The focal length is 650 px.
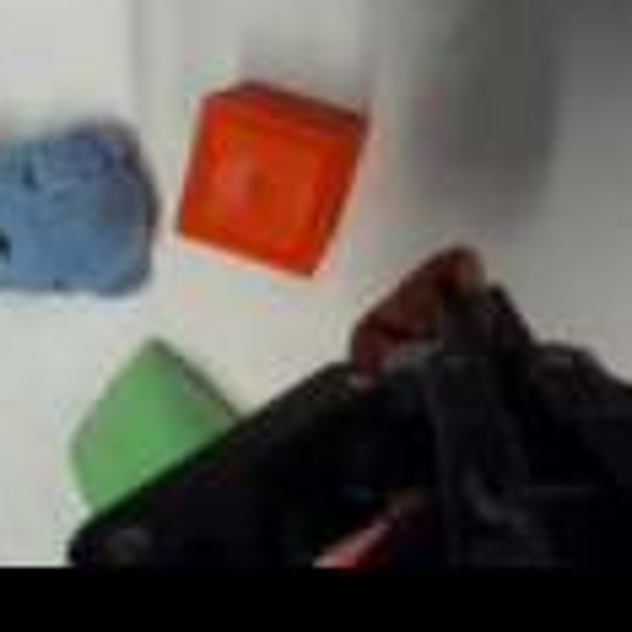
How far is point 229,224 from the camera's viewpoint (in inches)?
9.58

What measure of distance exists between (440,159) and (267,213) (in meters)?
0.079

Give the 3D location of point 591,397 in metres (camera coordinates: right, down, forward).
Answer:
(0.045, 0.013, 0.106)

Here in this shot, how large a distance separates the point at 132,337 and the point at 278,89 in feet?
0.481

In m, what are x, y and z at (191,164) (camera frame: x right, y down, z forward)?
(-0.045, -0.056, 0.237)

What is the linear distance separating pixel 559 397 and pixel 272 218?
0.498 feet

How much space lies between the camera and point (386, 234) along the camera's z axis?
0.928ft

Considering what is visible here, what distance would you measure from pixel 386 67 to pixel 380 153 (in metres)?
0.036

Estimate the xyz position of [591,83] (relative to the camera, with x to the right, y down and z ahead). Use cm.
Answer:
(10.7, -9.0, 23.9)

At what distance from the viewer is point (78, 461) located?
0.346m

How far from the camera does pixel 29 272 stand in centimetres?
27.2

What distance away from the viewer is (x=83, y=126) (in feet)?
0.911

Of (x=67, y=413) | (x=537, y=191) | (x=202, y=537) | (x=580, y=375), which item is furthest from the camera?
(x=67, y=413)

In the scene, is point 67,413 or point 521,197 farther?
point 67,413

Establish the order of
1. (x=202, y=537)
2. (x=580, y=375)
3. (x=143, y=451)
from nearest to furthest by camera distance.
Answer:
(x=202, y=537) → (x=580, y=375) → (x=143, y=451)

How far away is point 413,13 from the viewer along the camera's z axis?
242 millimetres

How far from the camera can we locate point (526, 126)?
251 mm

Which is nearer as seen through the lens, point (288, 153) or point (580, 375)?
point (580, 375)

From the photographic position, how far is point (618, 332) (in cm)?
27.8

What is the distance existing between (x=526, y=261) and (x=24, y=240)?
205 millimetres

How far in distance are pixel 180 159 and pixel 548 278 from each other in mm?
169

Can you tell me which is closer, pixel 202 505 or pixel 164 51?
pixel 202 505

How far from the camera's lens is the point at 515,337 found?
12.8 cm
